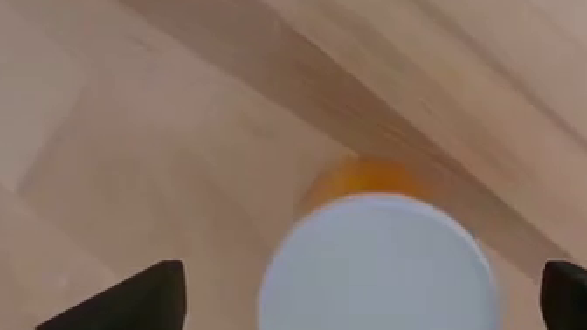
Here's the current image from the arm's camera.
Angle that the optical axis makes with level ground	79°
